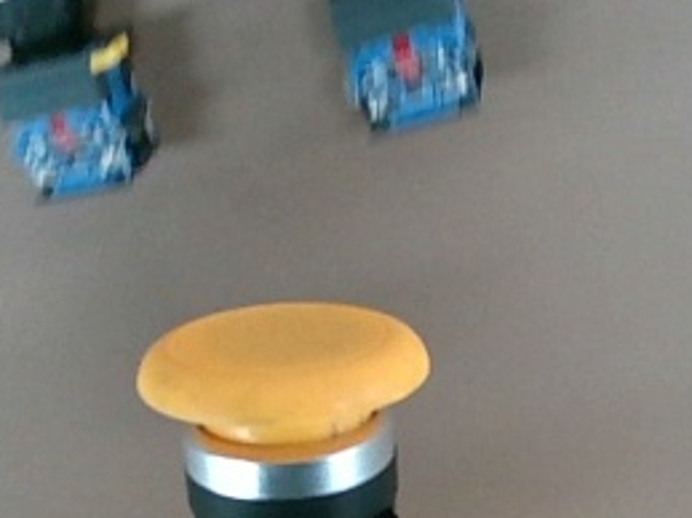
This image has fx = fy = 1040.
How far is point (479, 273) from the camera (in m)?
0.34
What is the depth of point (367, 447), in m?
0.14
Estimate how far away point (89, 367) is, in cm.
37.8
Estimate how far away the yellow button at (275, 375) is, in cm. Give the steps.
Real size ≈ 4.0 cm
Endpoints: (137, 375), (428, 375)
Size in the image = 428 - 137 = 291 px
Depth = focal length × real size / size in the image = 1040 × 4.0 / 291 = 14.3 cm
